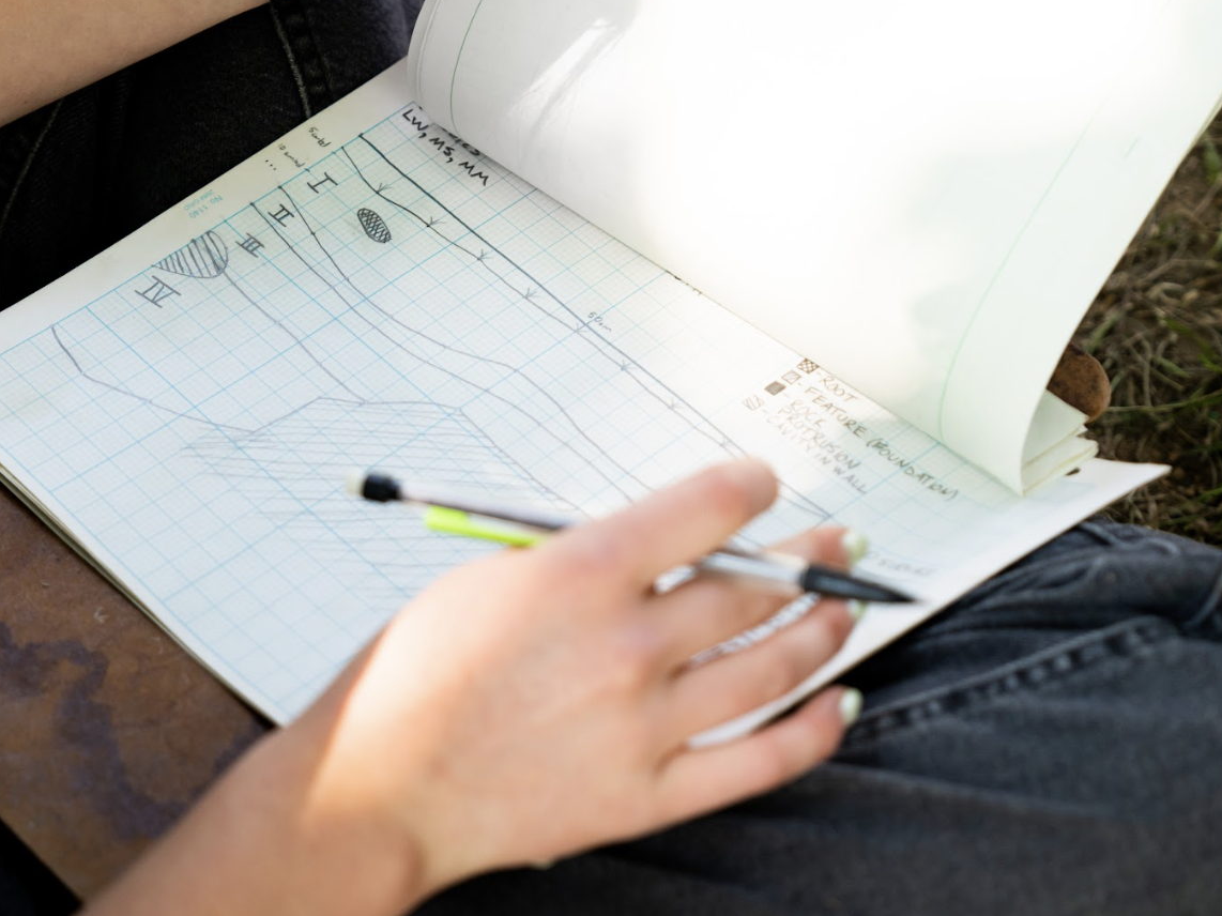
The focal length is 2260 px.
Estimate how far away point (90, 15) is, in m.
0.677
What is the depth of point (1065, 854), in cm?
52.3
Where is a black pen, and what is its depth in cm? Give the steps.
Pixel: (547, 522)
Opposite edges: (346, 486), (915, 598)
Apparent size = sqrt((915 - 346)**2 + (598 - 486)**2) = 580 px
True size ~ 13.3 cm
Distance = focal length * true size / apparent size = 2260 * 13.3 / 580 = 51.8 cm
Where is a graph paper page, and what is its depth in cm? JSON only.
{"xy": [428, 390], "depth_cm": 62.4}
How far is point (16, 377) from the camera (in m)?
0.630
